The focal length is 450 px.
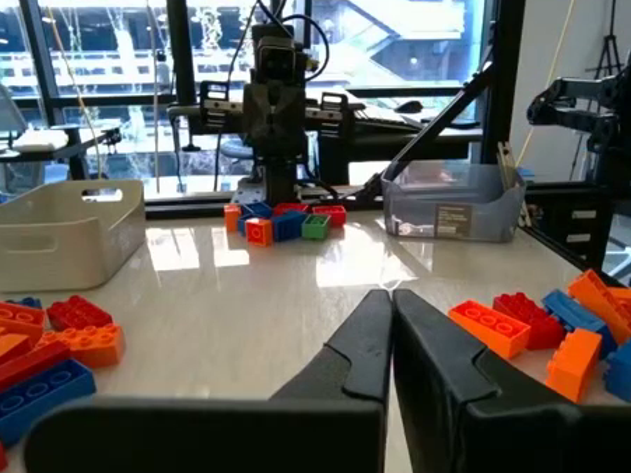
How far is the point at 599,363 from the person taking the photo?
1.201 ft

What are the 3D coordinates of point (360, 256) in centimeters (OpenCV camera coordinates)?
(5.8, 2.6, 57.9)

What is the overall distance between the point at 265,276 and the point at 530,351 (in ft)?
0.967

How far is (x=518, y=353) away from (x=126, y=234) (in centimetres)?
47.3

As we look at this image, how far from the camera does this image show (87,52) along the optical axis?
2.768 meters

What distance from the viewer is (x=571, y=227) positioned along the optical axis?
812mm

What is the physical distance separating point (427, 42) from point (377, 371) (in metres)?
3.336

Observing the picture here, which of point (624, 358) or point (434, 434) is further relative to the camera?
point (624, 358)

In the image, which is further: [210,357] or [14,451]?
[210,357]

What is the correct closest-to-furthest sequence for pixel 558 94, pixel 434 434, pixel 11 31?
pixel 434 434 < pixel 558 94 < pixel 11 31

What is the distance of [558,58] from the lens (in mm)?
2668

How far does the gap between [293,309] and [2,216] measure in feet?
1.226

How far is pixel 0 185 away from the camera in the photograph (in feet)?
9.199

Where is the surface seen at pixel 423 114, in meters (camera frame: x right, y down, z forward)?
(0.357, -0.405, 1.481)

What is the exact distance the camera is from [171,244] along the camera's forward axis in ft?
2.109

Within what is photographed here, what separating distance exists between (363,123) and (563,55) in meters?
2.265

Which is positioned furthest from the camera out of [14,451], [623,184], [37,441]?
[623,184]

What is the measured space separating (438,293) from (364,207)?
0.982 ft

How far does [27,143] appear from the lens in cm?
190.7

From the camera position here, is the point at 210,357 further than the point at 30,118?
No

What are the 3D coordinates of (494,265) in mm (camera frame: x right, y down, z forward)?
(219, 35, 544)

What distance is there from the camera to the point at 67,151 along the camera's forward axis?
1.942 meters

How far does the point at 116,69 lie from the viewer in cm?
283.4
